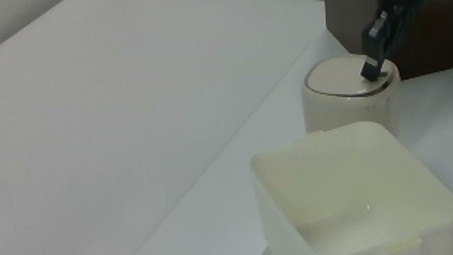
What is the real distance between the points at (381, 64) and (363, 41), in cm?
6.6
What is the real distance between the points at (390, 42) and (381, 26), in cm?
4.5
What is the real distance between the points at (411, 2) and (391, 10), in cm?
2.7
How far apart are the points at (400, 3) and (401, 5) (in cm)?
0.3
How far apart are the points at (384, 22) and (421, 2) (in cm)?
5.3
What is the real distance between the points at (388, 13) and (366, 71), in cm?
10.4
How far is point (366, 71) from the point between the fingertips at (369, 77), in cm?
1.8
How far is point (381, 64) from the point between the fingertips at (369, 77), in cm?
3.1
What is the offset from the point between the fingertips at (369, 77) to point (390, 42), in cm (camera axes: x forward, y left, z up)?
-5.7, -2.3, 3.7
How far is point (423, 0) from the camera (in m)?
1.103
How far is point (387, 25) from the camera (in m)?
1.114
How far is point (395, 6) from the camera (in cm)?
109.9
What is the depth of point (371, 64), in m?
1.179
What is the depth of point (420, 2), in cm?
110.1
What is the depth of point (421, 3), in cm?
110.5
